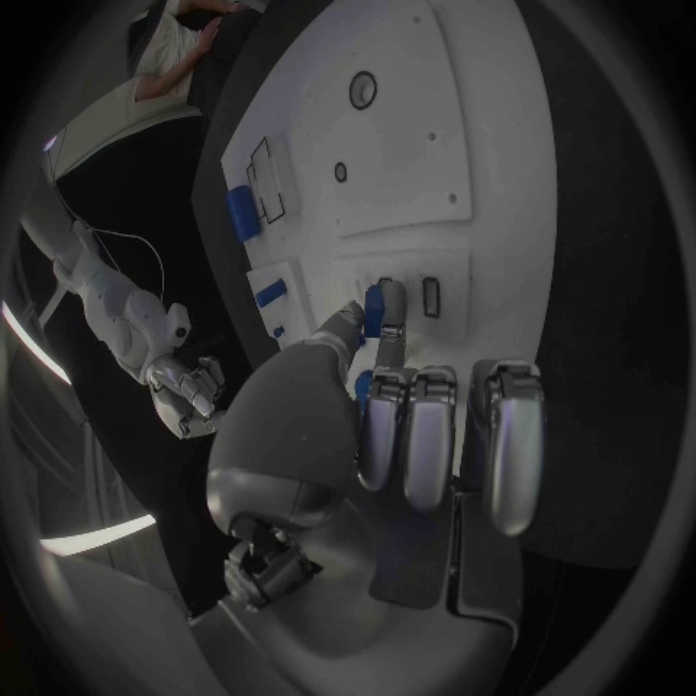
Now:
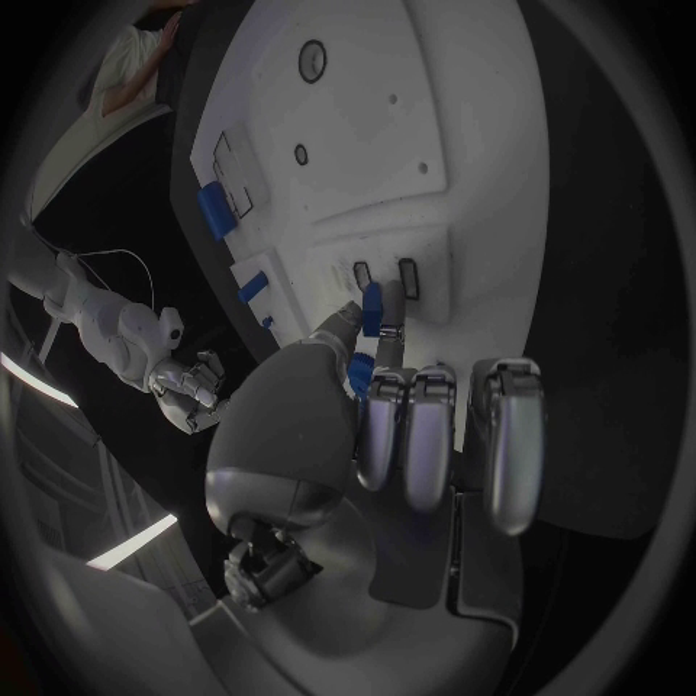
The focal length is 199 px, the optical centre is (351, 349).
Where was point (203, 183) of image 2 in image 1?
[231, 186]
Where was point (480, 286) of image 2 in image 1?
[495, 308]
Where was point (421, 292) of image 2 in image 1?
[441, 310]
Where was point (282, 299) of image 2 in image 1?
[297, 310]
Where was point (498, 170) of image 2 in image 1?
[514, 205]
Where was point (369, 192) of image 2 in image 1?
[402, 213]
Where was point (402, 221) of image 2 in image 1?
[428, 244]
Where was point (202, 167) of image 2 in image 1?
[233, 170]
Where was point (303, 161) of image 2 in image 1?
[342, 178]
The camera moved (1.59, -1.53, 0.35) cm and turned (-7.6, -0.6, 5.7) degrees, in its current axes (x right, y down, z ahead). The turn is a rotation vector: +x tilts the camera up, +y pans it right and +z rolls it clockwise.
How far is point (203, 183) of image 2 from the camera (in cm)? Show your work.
Same point in image 1: (231, 186)
Lens distortion: too large to triangulate
Estimated depth ~ 21.1 cm
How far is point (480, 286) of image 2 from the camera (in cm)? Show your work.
Same point in image 1: (495, 308)
Lens distortion: too large to triangulate
Estimated depth ~ 9.9 cm
